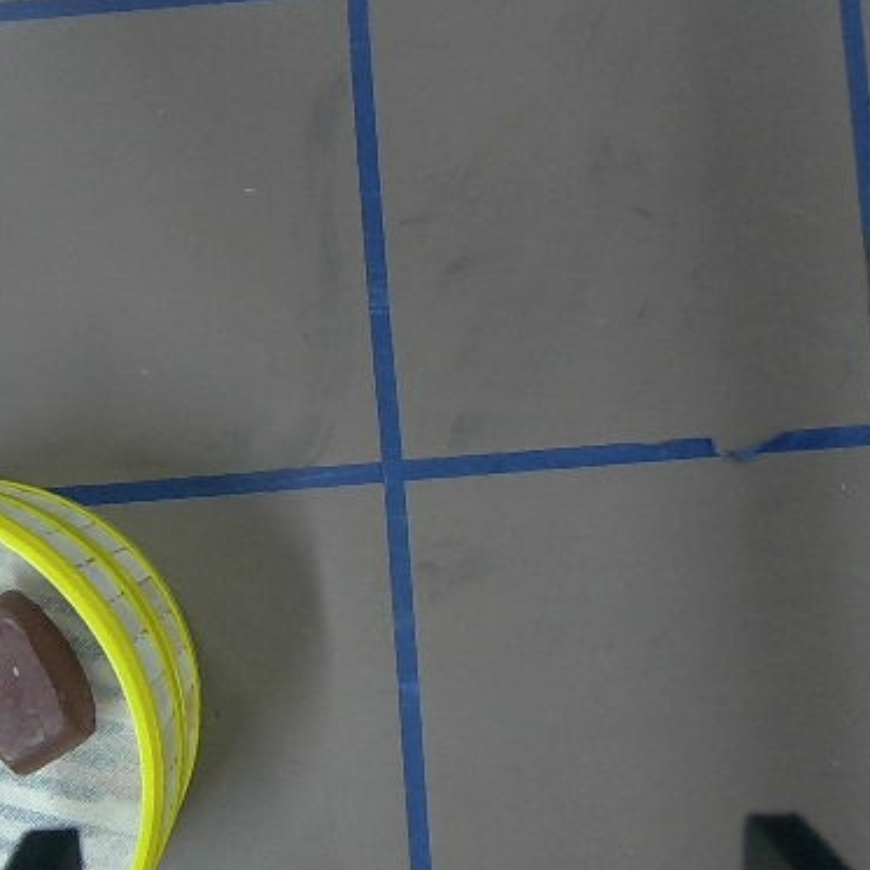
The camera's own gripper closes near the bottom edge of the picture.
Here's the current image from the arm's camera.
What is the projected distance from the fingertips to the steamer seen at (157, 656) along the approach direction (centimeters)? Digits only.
27
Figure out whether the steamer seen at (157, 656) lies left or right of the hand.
left
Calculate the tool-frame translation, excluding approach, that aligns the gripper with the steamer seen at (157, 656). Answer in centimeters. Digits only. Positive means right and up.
(-8, -5)
